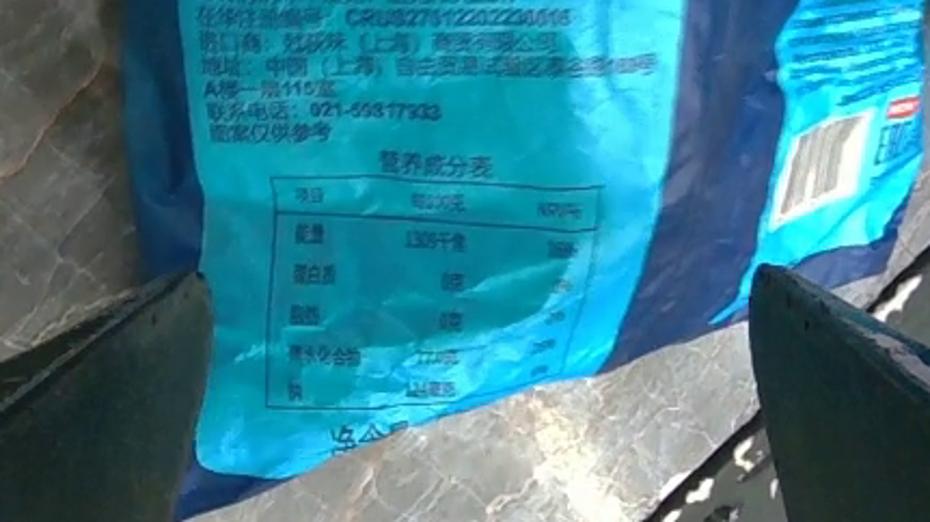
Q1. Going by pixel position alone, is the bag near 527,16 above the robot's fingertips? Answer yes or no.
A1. yes

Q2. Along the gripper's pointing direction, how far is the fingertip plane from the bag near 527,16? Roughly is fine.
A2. about 3 cm

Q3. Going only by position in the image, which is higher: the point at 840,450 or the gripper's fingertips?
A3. the gripper's fingertips

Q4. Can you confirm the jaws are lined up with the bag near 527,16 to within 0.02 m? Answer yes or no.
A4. no

